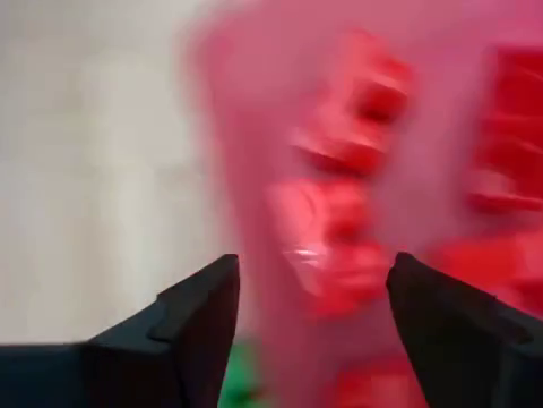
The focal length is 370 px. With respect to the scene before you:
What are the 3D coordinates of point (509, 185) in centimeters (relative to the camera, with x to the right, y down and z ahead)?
(9.5, -0.7, 14.3)

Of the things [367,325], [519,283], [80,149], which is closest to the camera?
[519,283]

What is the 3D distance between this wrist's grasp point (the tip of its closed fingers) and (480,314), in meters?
0.049

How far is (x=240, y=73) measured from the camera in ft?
0.759

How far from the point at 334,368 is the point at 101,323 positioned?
0.145 m

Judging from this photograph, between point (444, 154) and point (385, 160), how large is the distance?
0.096ft

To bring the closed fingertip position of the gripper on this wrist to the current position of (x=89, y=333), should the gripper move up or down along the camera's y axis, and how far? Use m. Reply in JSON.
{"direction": "down", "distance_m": 0.062}

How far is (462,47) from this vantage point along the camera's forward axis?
0.622 feet

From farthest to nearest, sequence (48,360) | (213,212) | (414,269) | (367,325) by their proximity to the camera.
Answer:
(213,212)
(367,325)
(414,269)
(48,360)

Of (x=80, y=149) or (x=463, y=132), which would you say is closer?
(x=463, y=132)

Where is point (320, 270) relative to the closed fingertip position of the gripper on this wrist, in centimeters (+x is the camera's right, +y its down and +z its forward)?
(0.8, 1.0, 5.0)

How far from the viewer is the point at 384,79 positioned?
17.3 cm

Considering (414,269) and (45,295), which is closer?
(414,269)

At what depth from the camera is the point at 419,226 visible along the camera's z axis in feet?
0.600

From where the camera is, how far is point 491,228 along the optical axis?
17.2 cm

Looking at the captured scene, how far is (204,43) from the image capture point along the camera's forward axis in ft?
0.800

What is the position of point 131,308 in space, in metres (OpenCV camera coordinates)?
(-0.085, 0.064, 0.224)

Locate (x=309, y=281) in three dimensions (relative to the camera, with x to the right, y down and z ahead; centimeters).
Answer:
(1.7, 3.4, 16.1)

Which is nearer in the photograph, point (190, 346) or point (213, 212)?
point (190, 346)

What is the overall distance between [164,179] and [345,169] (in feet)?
0.383

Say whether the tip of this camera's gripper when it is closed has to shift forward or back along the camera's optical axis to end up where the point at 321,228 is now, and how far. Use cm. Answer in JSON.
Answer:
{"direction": "forward", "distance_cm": 5.4}

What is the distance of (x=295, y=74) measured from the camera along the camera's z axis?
21.8 centimetres

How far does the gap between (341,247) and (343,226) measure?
0.011 m

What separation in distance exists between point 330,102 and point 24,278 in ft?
0.765

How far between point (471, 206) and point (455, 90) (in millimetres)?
62

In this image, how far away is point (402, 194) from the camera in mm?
188

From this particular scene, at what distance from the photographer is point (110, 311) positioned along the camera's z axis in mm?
228
